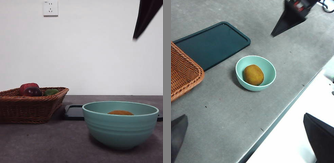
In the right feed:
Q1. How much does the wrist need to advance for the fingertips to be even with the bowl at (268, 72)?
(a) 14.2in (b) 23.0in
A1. a

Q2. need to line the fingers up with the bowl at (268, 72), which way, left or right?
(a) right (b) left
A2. a

